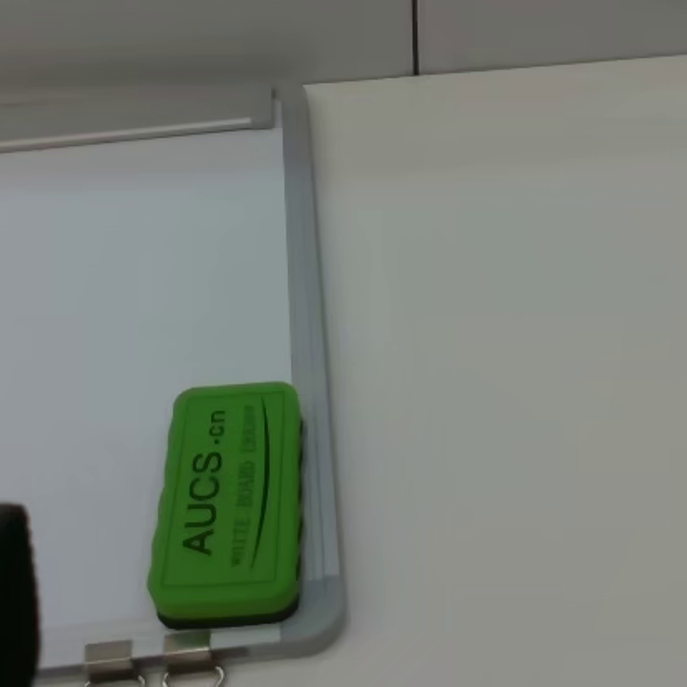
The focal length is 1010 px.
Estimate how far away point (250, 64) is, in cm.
70.2
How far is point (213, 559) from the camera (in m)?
0.396
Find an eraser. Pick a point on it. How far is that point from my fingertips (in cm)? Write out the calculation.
Where the fingertips would meet: pixel (375, 541), depth ≈ 12.0 cm
Eraser: pixel (230, 503), depth ≈ 41.6 cm
Ahead = object depth - fingertip depth = 41.6 - 12.0 = 29.6 cm
Right of the fingertips ≈ -5.4 cm
Down from the fingertips ≈ 5.8 cm
Total distance = √(ahead² + right² + down²) = √(29.6² + (-5.4)² + 5.8²) = 30.6 cm
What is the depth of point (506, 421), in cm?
47.2
